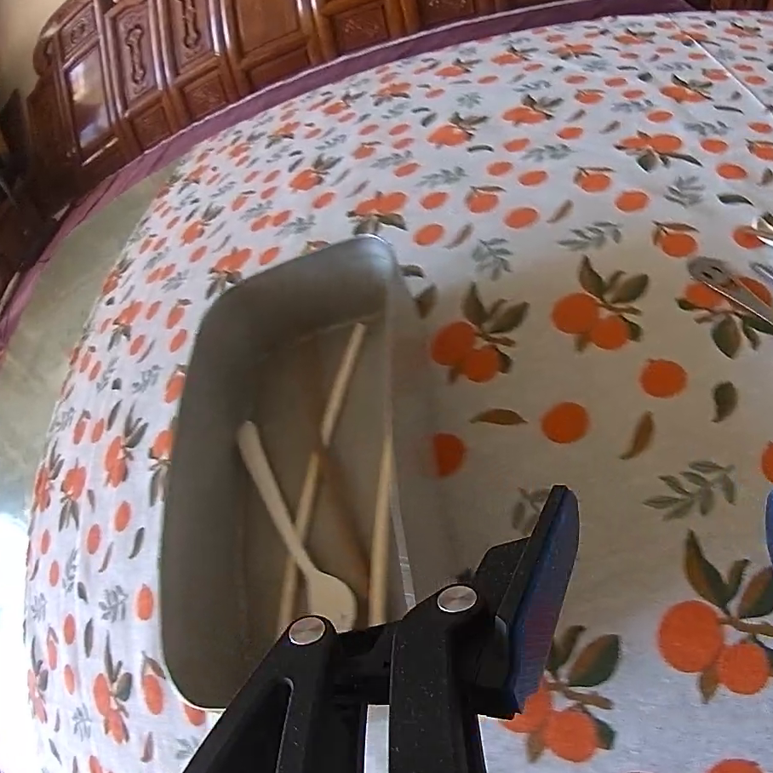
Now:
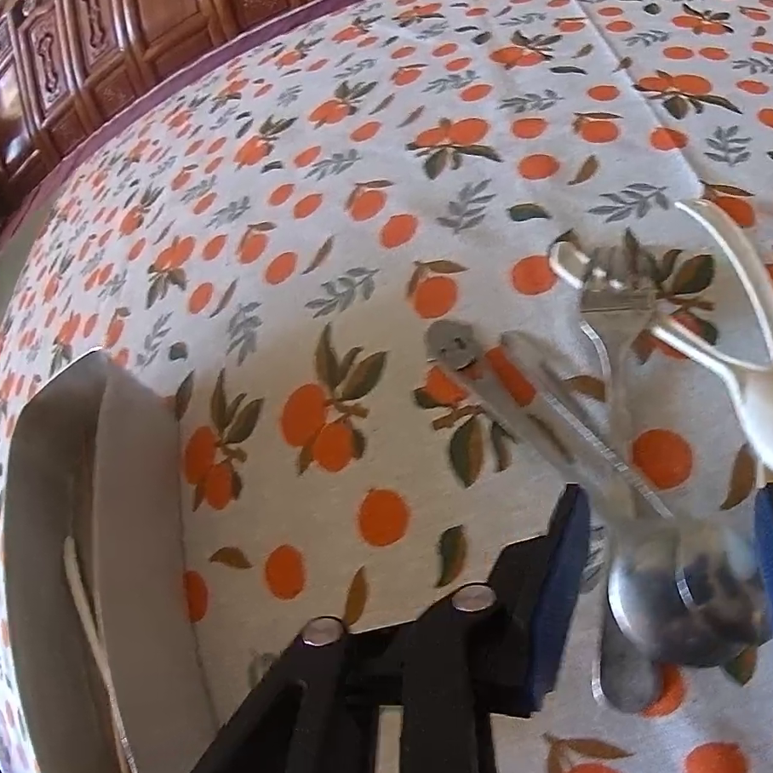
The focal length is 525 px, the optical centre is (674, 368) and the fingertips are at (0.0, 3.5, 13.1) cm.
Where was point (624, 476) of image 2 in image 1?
out of view
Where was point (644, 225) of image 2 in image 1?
out of view
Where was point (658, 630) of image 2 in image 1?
out of view
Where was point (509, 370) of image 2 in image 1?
[760, 289]
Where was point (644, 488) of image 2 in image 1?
out of view
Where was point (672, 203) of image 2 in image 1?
out of view
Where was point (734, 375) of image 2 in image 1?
out of view
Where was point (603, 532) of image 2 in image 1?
out of view
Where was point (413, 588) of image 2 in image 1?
[695, 423]
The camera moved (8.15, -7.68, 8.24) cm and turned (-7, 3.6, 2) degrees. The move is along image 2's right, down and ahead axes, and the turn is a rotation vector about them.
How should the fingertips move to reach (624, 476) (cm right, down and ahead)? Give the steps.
Match in image 1: out of view, so can't triangulate
Estimated depth: about 17.1 cm
Right of the camera = (x - centre x) * depth / focal length = (624 - 674) * 17.1 / 525 = -1.6 cm
Down from the camera = (y - centre y) * depth / focal length = (476 - 368) * 17.1 / 525 = 3.5 cm
Offset = (right, down, depth) - fingertips = (-1.6, 3.5, 17.1) - (0.0, 3.5, 13.1) = (-1.6, 0.0, 4.0) cm
Between the fingers? no
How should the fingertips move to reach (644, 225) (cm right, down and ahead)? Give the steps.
Match in image 1: out of view, so can't triangulate
Estimated depth: about 22.7 cm
Right of the camera: about -1.4 cm
Down from the camera: about -6.4 cm
Offset = (right, down, depth) - fingertips = (-1.4, -6.4, 22.7) - (0.0, 3.5, 13.1) = (-1.4, -9.9, 9.6) cm
Between the fingers? no
